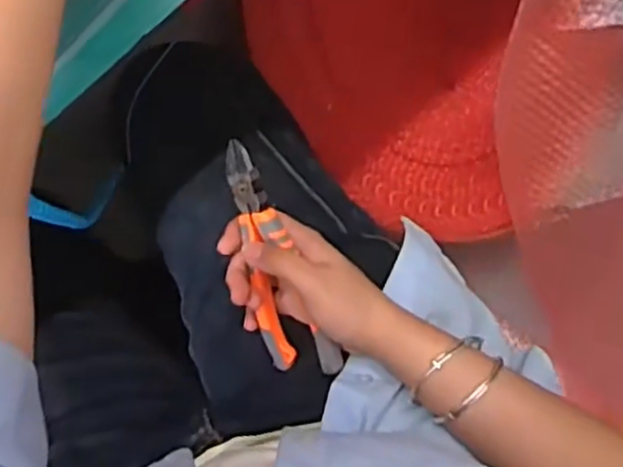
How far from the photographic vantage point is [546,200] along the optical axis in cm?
76.2

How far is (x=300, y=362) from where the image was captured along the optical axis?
1.637 feet

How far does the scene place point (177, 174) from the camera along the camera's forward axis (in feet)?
1.854

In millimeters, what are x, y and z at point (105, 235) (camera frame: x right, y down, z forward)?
(-178, 2, 628)

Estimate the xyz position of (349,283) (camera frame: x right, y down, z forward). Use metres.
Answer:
(0.023, 0.031, 0.448)

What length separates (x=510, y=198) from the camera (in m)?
0.753

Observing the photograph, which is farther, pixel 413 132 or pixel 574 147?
pixel 413 132

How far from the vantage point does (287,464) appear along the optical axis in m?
0.334

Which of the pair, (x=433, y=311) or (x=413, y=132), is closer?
(x=433, y=311)

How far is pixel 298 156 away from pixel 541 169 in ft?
1.001

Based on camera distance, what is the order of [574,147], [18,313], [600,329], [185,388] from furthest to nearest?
[600,329] > [574,147] > [185,388] > [18,313]

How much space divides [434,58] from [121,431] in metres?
0.524

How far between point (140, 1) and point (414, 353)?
25.4 cm

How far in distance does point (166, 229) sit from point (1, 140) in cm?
32.6

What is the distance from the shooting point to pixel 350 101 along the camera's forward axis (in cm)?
83.0

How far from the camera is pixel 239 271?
47.4 cm

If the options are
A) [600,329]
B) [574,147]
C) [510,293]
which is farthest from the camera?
[510,293]

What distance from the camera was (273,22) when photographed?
82.1 centimetres

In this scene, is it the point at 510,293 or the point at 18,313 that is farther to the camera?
the point at 510,293

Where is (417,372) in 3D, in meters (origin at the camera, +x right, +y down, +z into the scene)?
(0.064, 0.084, 0.445)

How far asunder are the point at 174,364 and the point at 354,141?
1.182 feet

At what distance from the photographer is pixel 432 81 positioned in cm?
82.0

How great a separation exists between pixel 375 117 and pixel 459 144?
9.9cm
